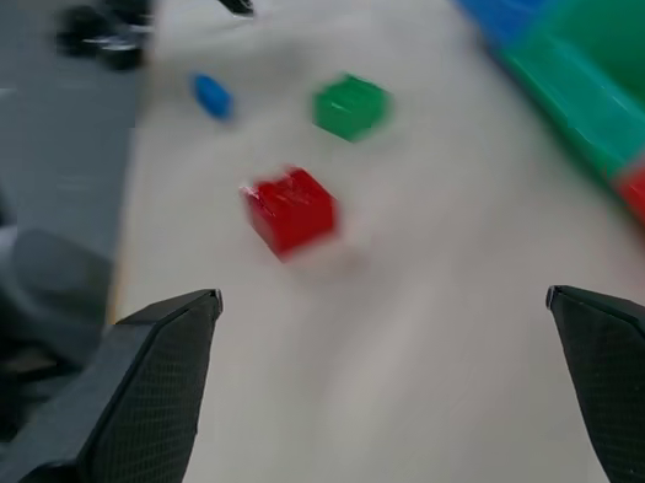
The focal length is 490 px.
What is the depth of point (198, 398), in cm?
8.9
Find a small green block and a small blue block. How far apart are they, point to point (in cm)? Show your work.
Small green block: pixel (350, 106), depth ≈ 26.4 cm
Small blue block: pixel (214, 98), depth ≈ 28.1 cm
Gap in the image plane ≈ 8.0 cm
Depth gap = 28.1 − 26.4 = 1.7 cm
Distance = √(gap in the image plane² + depth gap²) = √(8.0² + 1.7²) = 8.2 cm
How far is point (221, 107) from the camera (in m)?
0.281
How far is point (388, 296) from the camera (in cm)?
19.9
